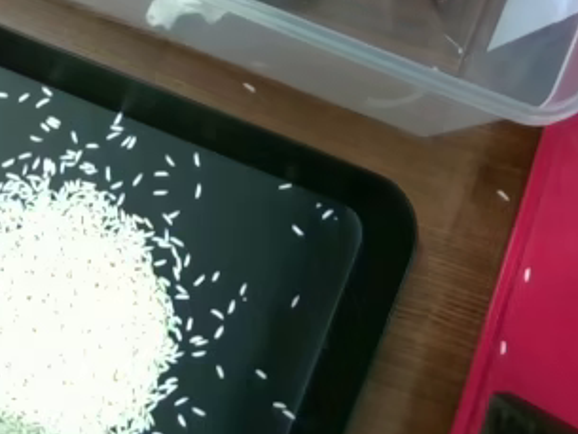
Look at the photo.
camera to the point at (216, 298) distance pls
A: 4 cm B: 8 cm C: 15 cm D: 29 cm
-> D
From the camera, how far is the point at (110, 353)?
A: 121 cm B: 74 cm C: 45 cm D: 27 cm
-> D
Estimate the real-world distance between the point at (116, 112) and the point at (146, 321).
A: 10 cm B: 17 cm C: 6 cm
-> A
Are the camera and the point at (196, 230) separated by more than 10 cm?
A: No B: Yes
-> B
How much distance separates the camera from the point at (116, 112)?
A: 18 cm B: 11 cm C: 28 cm
-> C
Judging from the image, how far is the point at (110, 353) from the point at (264, 213)?
A: 5 cm B: 19 cm C: 10 cm
-> C
